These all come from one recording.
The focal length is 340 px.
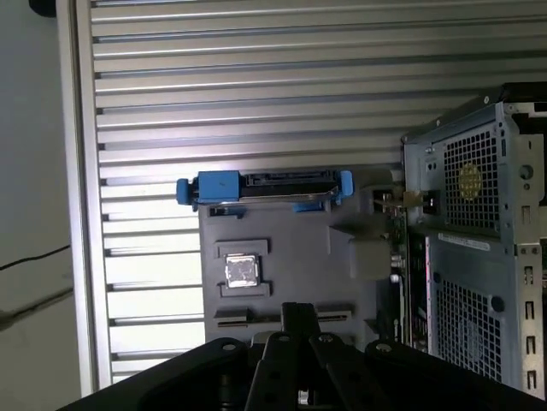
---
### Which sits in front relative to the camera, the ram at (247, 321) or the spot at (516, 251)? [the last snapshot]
spot at (516, 251)

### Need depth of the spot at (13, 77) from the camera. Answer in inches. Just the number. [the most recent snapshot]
45.0

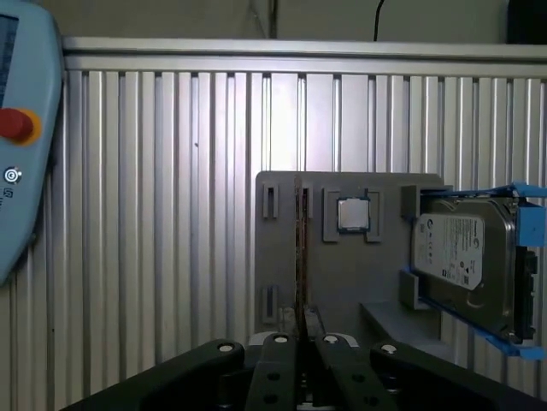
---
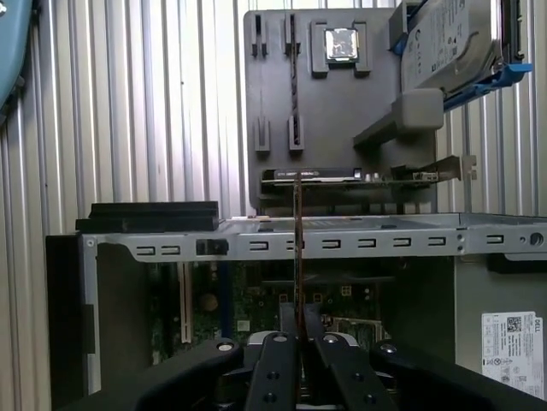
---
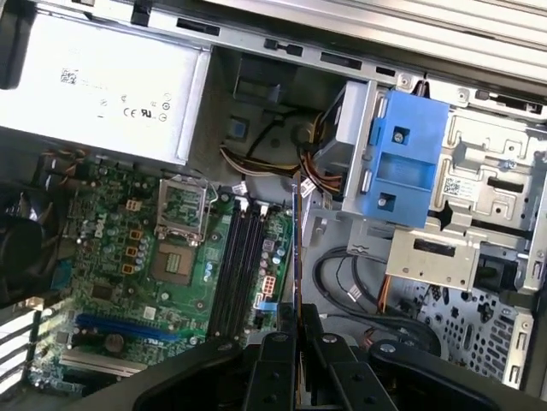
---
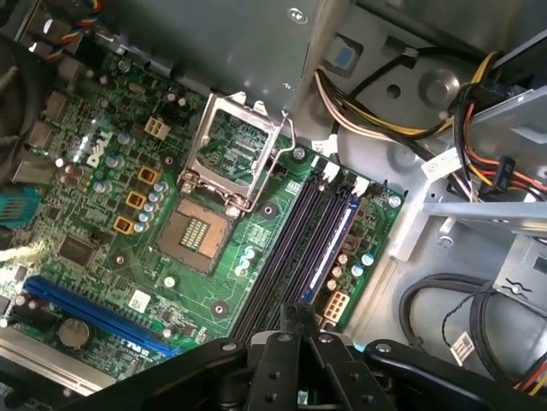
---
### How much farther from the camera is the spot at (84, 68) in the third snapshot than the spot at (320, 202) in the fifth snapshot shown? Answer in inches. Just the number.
5.8

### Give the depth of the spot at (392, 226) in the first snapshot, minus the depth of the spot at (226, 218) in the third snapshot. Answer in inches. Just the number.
-2.1

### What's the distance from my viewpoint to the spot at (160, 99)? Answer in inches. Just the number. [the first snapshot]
14.8

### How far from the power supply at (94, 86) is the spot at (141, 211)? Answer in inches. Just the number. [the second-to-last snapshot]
6.5

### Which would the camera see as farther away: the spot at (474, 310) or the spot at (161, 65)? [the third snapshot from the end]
spot at (161, 65)

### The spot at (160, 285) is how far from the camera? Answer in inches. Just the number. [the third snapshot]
14.0

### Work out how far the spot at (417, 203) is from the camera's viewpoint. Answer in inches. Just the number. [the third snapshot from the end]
15.0

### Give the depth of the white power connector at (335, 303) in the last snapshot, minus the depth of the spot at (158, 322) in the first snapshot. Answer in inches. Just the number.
-6.4

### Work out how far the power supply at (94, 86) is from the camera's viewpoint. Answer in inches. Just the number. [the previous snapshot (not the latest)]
8.5

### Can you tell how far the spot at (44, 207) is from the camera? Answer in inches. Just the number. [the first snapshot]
45.2

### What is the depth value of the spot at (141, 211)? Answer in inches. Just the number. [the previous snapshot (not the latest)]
14.1

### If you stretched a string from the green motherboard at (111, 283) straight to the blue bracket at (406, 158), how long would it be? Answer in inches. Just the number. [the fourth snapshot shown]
12.1

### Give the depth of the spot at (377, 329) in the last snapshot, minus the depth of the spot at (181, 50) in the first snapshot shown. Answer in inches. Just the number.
-5.2

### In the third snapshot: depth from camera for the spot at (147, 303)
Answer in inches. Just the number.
14.0

